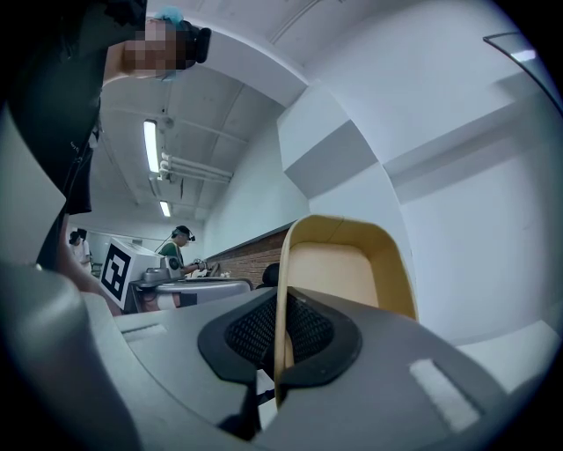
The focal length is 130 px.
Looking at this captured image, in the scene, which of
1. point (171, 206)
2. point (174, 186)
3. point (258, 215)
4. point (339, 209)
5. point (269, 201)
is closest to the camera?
point (339, 209)

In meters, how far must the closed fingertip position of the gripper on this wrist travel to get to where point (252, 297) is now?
0.03

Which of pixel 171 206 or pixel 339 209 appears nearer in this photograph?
pixel 339 209

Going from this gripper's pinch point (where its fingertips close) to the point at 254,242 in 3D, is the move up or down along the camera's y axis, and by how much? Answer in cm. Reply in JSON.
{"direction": "down", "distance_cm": 19.1}

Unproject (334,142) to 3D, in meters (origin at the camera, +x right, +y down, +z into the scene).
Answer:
(0.208, -0.330, 0.472)

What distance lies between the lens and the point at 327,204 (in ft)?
2.07

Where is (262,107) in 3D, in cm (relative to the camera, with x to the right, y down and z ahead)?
(-29.9, -162.3, 150.5)

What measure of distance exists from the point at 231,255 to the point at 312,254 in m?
2.41

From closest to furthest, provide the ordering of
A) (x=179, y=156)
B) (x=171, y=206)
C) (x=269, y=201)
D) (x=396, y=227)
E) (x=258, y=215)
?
(x=396, y=227) < (x=269, y=201) < (x=258, y=215) < (x=179, y=156) < (x=171, y=206)

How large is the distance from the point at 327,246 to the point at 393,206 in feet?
1.43

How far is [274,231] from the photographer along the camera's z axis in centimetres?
111.3

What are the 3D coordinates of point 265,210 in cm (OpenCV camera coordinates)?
(-17.4, -11.2, 122.3)

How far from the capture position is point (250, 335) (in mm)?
64

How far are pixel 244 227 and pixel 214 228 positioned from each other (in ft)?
6.70

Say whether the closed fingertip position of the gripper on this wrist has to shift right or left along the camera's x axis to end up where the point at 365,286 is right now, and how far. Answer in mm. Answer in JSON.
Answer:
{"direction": "right", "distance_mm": 107}

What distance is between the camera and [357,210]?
0.51m

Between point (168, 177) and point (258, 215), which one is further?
point (168, 177)

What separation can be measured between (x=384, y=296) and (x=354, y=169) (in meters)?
0.53

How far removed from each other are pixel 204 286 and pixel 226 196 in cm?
266.1

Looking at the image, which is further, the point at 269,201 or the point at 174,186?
the point at 174,186

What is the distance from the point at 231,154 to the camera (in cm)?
224.8

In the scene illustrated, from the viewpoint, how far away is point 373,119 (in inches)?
18.37

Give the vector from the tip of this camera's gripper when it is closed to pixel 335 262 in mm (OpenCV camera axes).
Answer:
(67, -8, 37)

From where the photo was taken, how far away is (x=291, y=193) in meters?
0.94

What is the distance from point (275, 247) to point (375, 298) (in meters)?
1.14

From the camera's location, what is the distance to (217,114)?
4.885 ft

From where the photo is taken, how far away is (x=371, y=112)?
1.543 ft
